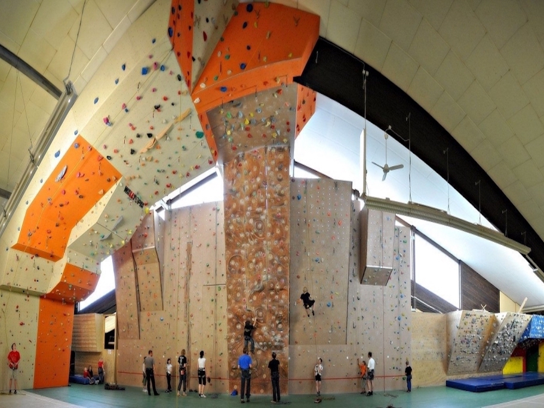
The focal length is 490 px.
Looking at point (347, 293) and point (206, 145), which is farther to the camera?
point (347, 293)

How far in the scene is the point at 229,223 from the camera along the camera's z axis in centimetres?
1189

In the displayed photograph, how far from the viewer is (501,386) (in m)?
13.3

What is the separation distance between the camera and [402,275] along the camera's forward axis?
14.0m

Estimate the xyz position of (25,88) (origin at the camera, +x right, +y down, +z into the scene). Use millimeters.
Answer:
(-4941, -2309, 9720)

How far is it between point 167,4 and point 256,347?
25.3 feet

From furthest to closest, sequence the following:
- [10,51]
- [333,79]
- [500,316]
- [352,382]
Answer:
[500,316] → [352,382] → [333,79] → [10,51]

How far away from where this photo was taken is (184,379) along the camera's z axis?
11.6 meters

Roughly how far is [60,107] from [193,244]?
6.94m

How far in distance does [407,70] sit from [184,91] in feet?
13.2

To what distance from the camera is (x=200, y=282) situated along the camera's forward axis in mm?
13294

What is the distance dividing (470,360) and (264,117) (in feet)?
33.8

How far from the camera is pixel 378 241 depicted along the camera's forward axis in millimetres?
13465

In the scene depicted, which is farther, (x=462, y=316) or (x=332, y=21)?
(x=462, y=316)

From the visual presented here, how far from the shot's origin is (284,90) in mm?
10028

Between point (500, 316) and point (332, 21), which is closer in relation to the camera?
point (332, 21)

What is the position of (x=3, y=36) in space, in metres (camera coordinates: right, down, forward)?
(-4.55, -2.84, 8.23)

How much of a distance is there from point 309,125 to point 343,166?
2346mm

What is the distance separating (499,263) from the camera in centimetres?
1600

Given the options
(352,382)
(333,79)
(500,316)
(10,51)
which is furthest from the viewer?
(500,316)

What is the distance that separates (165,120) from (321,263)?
18.6 feet

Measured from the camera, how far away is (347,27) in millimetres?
8676

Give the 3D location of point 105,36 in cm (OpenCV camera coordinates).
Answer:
(-294, -296, 859)
